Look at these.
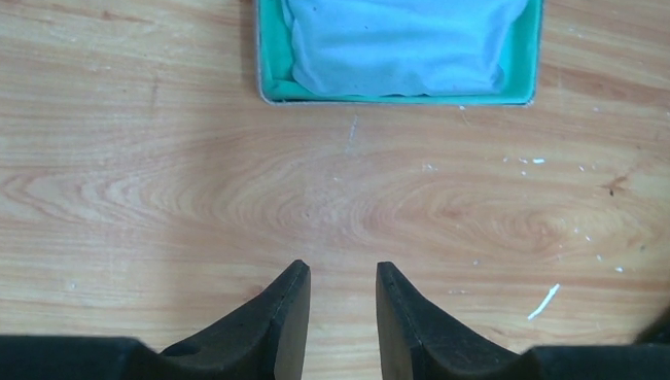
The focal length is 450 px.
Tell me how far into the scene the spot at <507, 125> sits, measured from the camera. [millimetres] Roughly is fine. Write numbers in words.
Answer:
two hundred seventy-nine millimetres
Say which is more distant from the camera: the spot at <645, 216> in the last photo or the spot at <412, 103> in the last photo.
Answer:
the spot at <645, 216> in the last photo
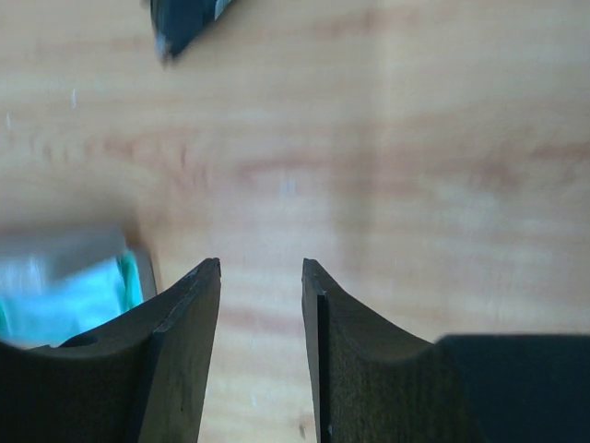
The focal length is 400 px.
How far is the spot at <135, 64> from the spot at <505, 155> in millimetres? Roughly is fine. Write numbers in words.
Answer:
two hundred twenty-six millimetres
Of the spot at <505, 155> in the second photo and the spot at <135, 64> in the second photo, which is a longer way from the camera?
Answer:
the spot at <135, 64> in the second photo
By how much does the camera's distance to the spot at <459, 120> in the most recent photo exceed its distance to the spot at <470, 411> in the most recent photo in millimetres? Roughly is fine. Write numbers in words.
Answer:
one hundred seventy-five millimetres
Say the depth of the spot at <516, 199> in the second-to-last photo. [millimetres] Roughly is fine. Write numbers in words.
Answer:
two hundred ninety-three millimetres
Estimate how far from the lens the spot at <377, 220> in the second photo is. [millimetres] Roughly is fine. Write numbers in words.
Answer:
two hundred twenty-five millimetres
